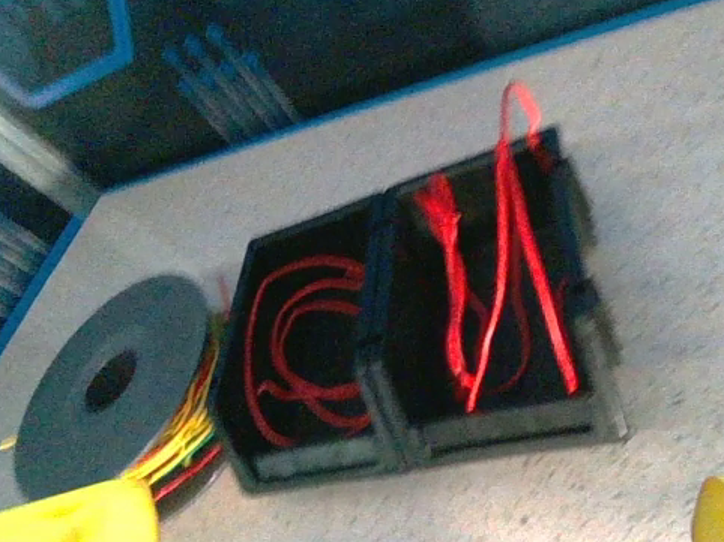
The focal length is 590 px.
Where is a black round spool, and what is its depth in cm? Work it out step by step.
Pixel: (114, 385)
Edges: (26, 496), (195, 285)
Size in pixels = sqrt((195 - 26)^2 + (496 - 285)^2) = 270 px
True size: about 19.3 cm
Distance from the camera = focal length * true size / size in pixels = 590 * 19.3 / 270 = 42.2 cm
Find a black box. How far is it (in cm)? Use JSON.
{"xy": [404, 370], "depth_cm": 33.5}
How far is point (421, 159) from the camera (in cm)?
53.7
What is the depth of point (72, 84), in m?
0.741
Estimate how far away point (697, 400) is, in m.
0.303
